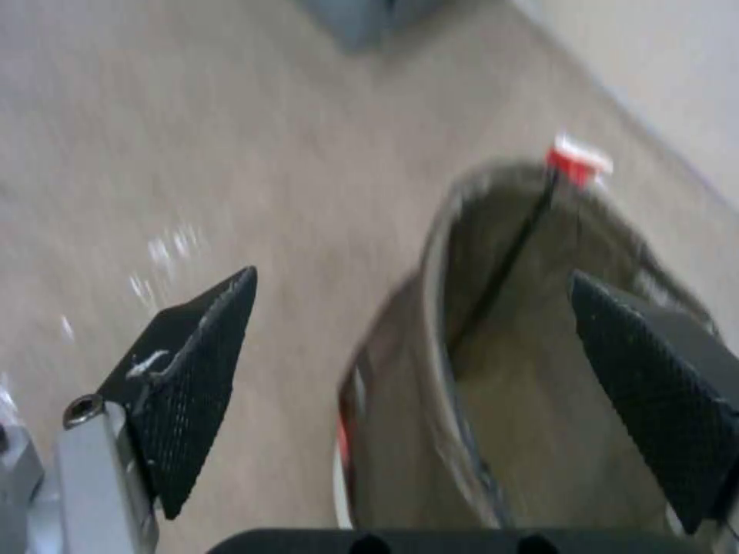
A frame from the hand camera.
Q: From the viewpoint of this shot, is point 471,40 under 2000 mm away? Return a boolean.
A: true
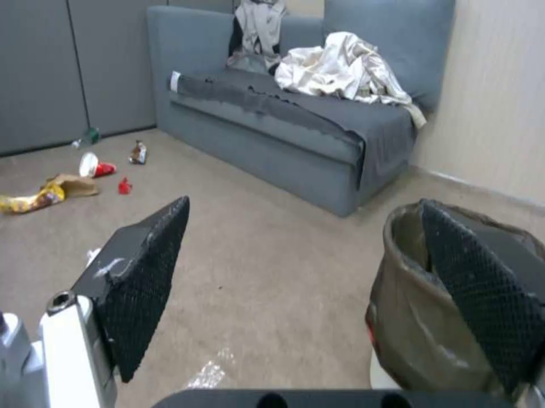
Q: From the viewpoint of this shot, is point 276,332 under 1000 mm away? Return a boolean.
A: true
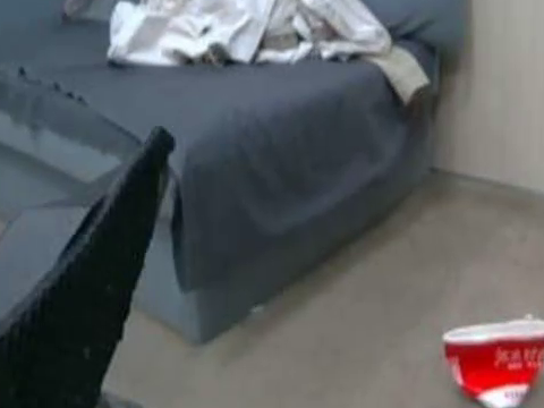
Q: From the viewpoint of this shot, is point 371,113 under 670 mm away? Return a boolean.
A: false
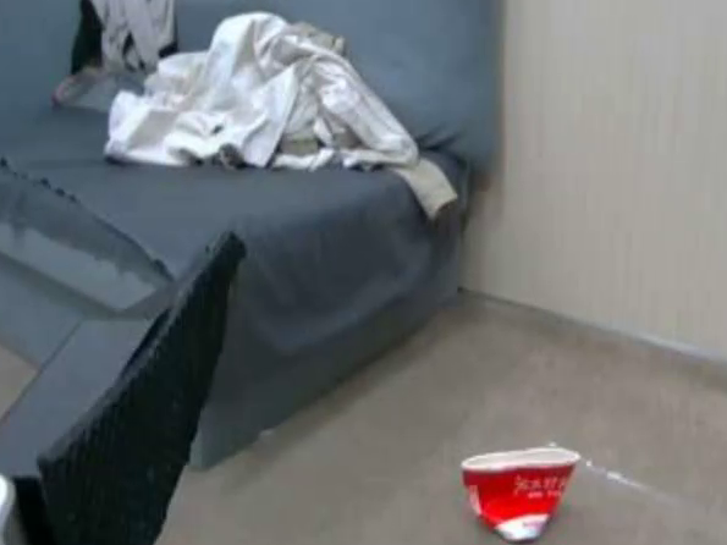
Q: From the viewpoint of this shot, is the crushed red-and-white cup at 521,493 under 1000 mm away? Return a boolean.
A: true
